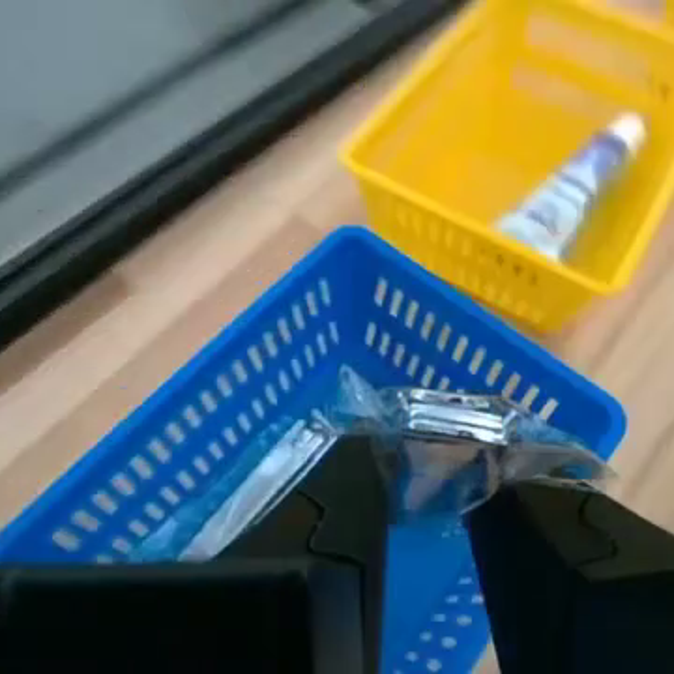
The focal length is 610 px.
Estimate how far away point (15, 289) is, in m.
0.236
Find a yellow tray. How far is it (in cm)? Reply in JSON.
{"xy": [527, 77], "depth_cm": 31.1}
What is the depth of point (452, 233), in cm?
22.3
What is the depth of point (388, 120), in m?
0.239
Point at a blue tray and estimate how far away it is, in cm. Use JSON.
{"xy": [360, 311], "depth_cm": 22.7}
